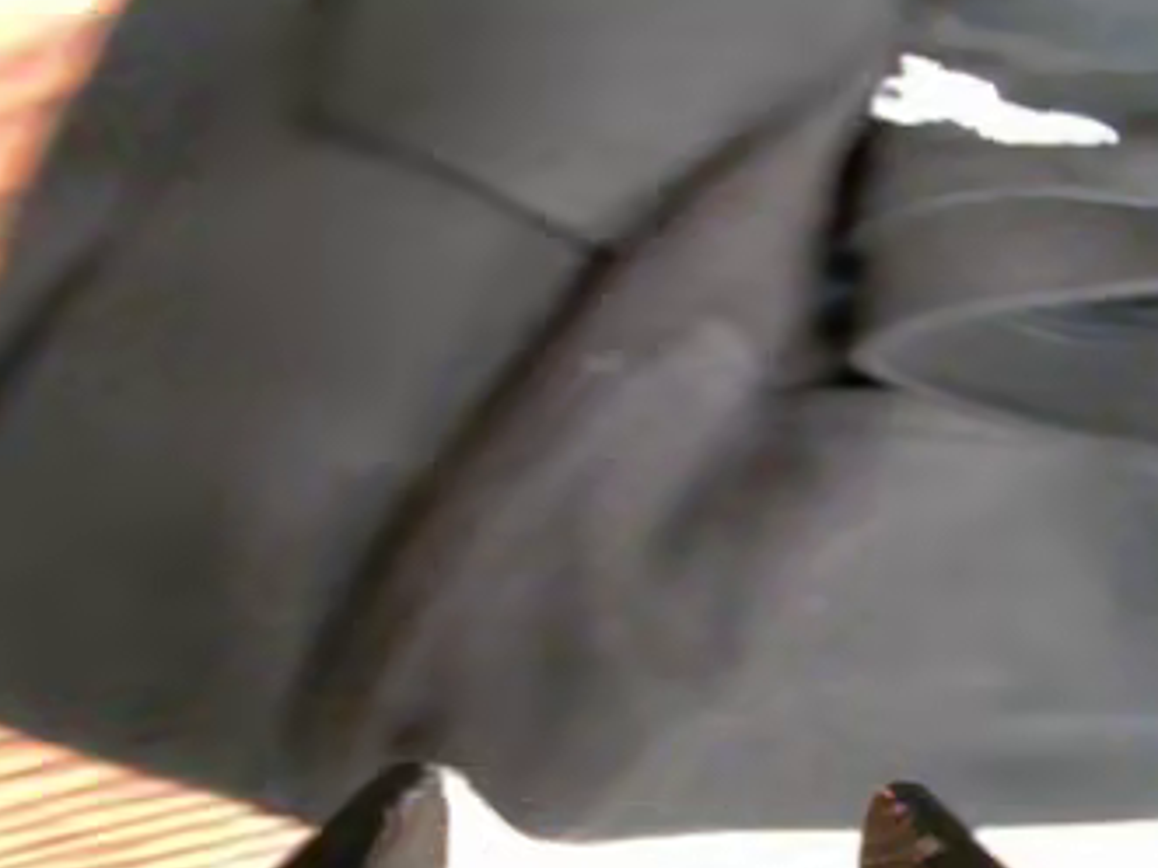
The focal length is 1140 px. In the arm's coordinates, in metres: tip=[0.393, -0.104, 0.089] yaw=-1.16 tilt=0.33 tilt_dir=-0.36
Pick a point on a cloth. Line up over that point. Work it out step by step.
Cloth: pixel (816, 327)
Where the gripper would land: (518, 505)
Offset right in the picture ≈ 0.050 m
Offset up in the picture ≈ 0.029 m
Picture right, in the arm's axes = (cos(yaw), sin(yaw)) = (cos(-1.16), sin(-1.16)) = (0.399, -0.917)
Picture up, in the arm's axes = (-sin(yaw), cos(yaw)) = (0.917, 0.399)
Move = offset right × picture right + offset up × picture up = 0.050 × (0.399, -0.917) + 0.029 × (0.917, 0.399) = (0.047, -0.034) m
New position = tip + move = (0.393, -0.104) + (0.047, -0.034) = (0.440, -0.138) m
Distance to move = √(0.047² + (-0.034)²) = 0.058 m
Lined up before moving (within 0.02 m)? 0.058 ≥ 0.02, so no
